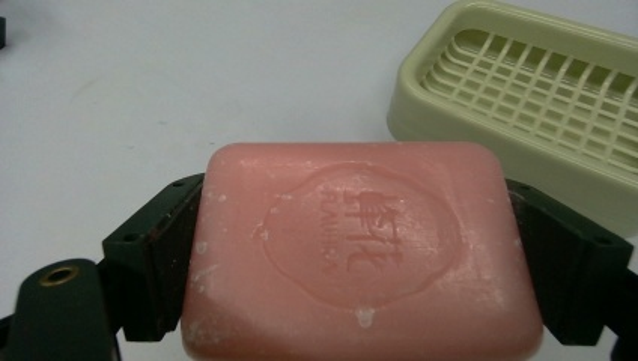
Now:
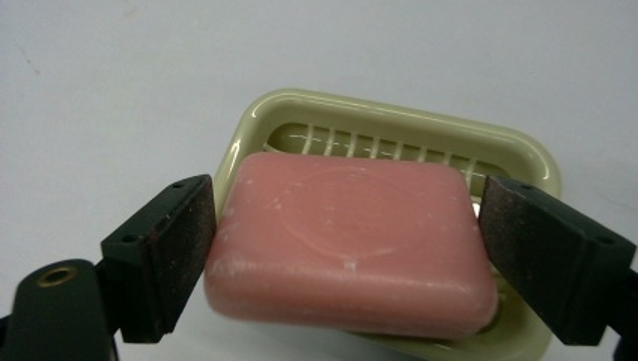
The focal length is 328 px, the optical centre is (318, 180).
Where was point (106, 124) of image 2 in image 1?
[297, 19]
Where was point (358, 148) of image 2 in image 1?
[528, 60]
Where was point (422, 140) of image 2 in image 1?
[592, 56]
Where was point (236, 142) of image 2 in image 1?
[435, 24]
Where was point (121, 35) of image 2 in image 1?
out of view
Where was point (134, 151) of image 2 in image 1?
[318, 40]
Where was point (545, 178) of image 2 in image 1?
out of view
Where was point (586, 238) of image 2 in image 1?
on the gripper
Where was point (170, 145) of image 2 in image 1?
[350, 41]
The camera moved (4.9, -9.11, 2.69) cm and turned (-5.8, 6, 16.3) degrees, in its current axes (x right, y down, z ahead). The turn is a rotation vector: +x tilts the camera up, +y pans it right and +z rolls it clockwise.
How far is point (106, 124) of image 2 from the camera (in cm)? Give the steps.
Match in image 1: (297, 19)
Lens distortion: small
Without the rotation = (297, 19) rotated by (5.8, -6, -16.3) degrees = (207, -9)
Shift in y = -9 - 124 = -133 px
Pixels from centre = -9 - 180 = -189 px
Depth = (focal length · move down - pixels from centre · move ahead) / shift = (328 · (-9.11) - (-189) · 2.69) / (-133) = (-2988.08 - (-508.41)) / (-133) = -2479.67 / (-133) = 18.6 cm
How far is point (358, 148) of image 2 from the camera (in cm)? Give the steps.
Match in image 1: (528, 60)
Lens distortion: small
Without the rotation = (528, 60) rotated by (5.8, -6, -16.3) degrees = (446, -21)
Shift in y = -21 - 148 = -169 px
Pixels from centre = -21 - 180 = -201 px
Depth = (focal length · move down - pixels from centre · move ahead) / shift = (328 · (-9.11) - (-201) · 2.69) / (-169) = (-2988.08 - (-540.69)) / (-169) = -2447.39 / (-169) = 14.5 cm
